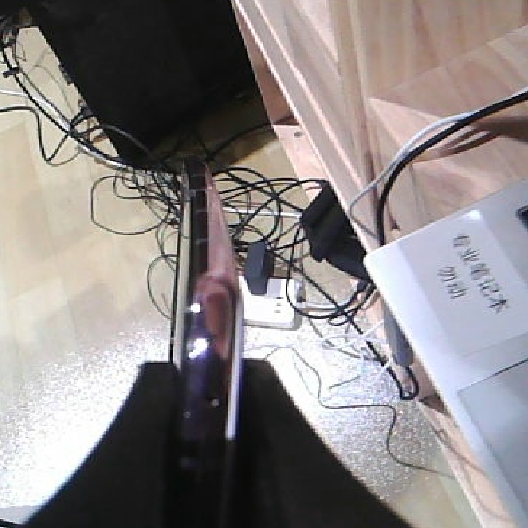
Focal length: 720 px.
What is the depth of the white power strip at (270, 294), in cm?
136.7
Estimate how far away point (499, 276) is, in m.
0.40
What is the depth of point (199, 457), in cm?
8.7
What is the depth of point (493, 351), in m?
0.38
